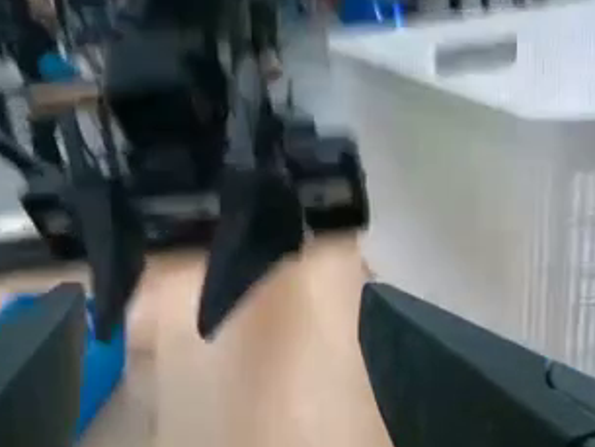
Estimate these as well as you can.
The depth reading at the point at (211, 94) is 31 centimetres.
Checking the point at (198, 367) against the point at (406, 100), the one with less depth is the point at (406, 100).
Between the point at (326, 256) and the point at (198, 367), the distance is 22 centimetres.
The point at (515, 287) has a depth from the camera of 35 centimetres.
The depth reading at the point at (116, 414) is 45 centimetres.
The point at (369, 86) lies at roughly 49 centimetres from the camera.
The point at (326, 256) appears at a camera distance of 67 centimetres.
